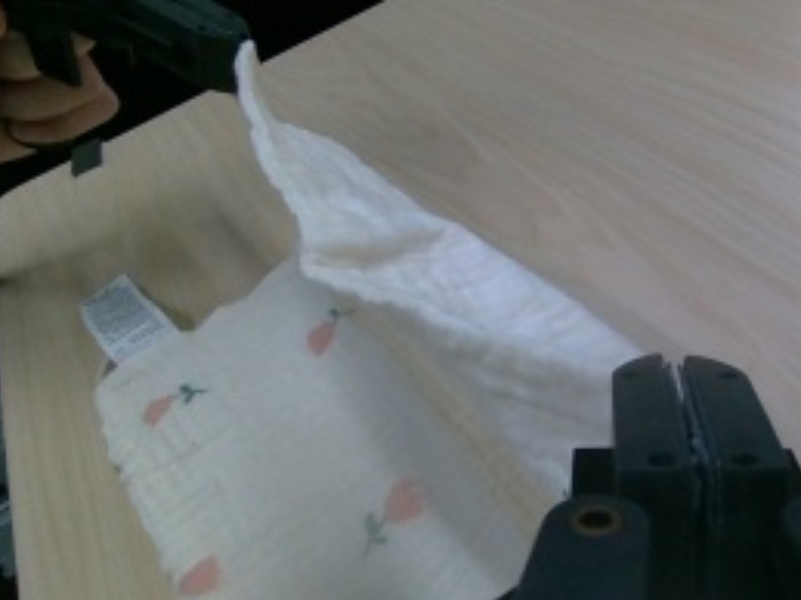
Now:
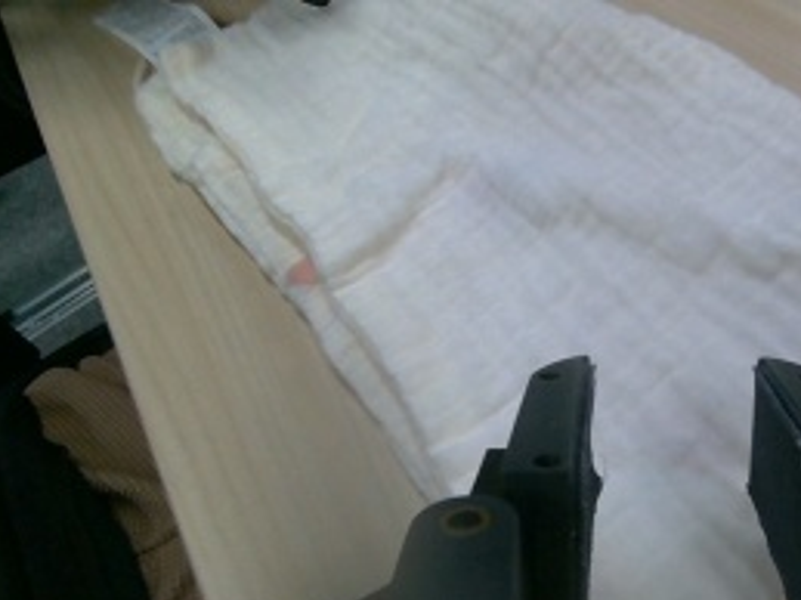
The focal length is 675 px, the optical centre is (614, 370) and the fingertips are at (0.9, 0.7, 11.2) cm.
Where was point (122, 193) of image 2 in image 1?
[63, 489]
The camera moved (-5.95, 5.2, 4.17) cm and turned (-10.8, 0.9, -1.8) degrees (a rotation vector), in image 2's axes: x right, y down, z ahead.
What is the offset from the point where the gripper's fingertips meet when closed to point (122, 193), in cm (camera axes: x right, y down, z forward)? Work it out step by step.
In image 1: (63, 489)
Lens distortion: small
With the camera's turn undone = (63, 489) rotated by (10.8, -0.9, 1.8) degrees = (51, 344)
Parallax in y = 344 - 193 = 151 px
Pixels from centre = 344 - 370 = -26 px
Depth = (focal length * move down - pixels from centre * move ahead) / parallax = (675 * 5.2 - (-26) * 4.17) / 151 = (3510 - (-108.42)) / 151 = 3618.42 / 151 = 24.0 cm
Right of the camera ~ -17.7 cm
Down from the camera ~ -6.4 cm
From the fingertips = (right, down, depth) - fingertips = (-17.7, -6.4, 24.0) - (0.9, 0.7, 11.2) = (-18.6, -7.1, 12.8) cm
Is that point where the fingertips would close? no
